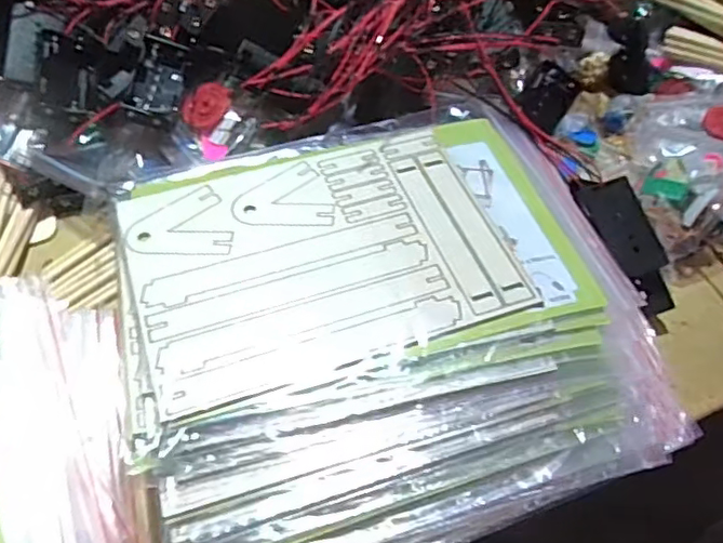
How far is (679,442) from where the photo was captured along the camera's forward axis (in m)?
0.334

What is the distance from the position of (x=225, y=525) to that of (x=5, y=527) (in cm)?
8.7

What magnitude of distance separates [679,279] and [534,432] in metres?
0.176

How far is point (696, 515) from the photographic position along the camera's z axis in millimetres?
746

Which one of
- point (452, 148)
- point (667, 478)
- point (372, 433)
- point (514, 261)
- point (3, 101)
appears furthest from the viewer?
point (667, 478)

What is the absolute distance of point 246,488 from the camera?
0.901ft

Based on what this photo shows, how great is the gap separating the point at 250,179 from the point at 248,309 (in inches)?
3.27

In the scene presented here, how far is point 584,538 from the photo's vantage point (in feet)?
3.094

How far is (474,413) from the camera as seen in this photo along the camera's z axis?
11.53 inches

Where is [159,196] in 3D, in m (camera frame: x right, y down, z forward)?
(-0.106, -0.039, 0.335)

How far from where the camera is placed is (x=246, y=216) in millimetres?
330

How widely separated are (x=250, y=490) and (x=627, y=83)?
413 millimetres

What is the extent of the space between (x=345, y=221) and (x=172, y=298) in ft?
0.309

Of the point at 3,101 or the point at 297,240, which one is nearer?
the point at 297,240

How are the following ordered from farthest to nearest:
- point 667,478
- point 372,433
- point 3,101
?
point 667,478, point 3,101, point 372,433

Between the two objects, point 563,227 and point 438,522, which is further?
point 563,227

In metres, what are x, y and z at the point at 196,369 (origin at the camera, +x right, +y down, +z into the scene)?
(-0.071, 0.042, 0.274)

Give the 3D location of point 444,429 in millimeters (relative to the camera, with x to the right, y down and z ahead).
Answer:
(38, 72, 291)

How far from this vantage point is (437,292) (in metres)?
0.305

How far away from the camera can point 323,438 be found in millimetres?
283

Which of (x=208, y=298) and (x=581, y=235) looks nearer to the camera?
(x=208, y=298)

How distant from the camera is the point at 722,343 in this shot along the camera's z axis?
381mm

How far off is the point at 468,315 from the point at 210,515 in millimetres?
144
